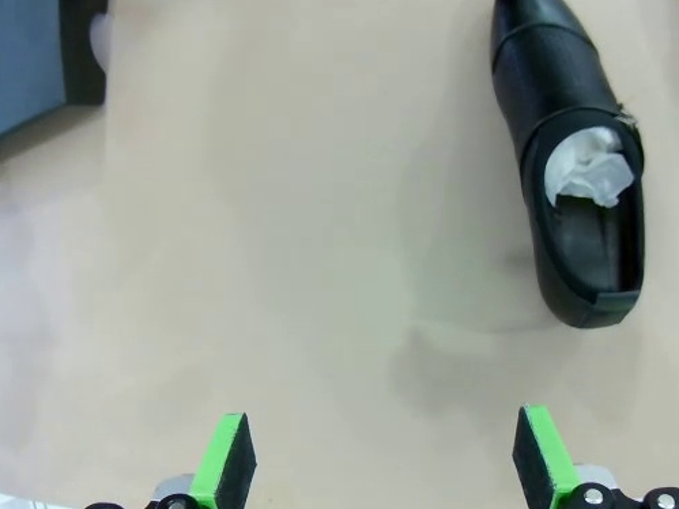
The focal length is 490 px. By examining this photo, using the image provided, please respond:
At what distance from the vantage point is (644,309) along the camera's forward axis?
318 mm

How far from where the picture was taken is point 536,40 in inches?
11.91

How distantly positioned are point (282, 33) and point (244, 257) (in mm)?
200

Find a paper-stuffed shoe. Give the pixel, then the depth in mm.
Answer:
(569, 203), 297 mm

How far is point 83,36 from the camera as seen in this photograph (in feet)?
1.38

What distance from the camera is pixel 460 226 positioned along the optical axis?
35.8 centimetres

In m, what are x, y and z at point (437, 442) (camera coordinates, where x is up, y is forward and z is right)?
(-0.143, 0.350, 0.073)

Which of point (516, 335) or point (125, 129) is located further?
point (125, 129)

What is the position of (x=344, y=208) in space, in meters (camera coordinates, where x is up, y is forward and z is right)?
(0.035, 0.381, 0.004)

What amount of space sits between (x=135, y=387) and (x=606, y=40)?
0.51 metres

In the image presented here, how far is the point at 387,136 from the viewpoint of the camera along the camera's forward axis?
14.85 inches

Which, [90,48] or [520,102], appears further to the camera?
[90,48]

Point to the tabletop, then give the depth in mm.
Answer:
(256, 242), 397 mm

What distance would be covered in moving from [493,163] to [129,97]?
34.6 cm

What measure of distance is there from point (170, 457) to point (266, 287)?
0.602 ft

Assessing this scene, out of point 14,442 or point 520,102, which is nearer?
point 520,102

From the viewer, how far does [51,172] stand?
1.527 feet

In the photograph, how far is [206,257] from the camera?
1.338 ft

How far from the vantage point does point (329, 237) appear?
0.38m
